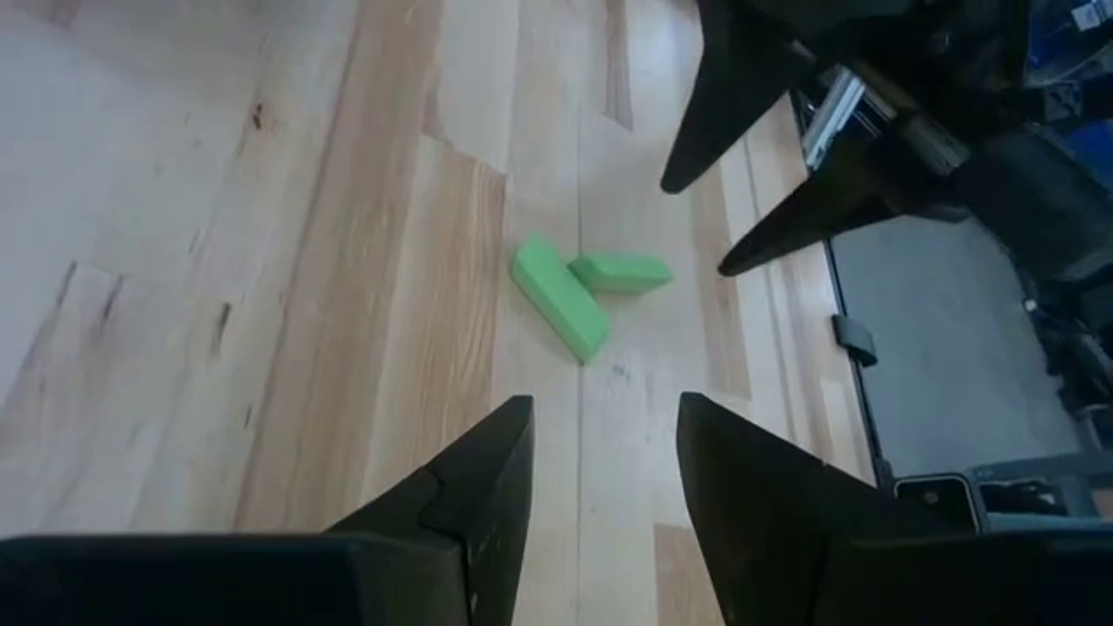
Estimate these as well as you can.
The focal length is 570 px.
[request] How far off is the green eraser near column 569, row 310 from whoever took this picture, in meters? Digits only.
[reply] 0.247
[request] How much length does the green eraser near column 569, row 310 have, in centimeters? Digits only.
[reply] 5.6
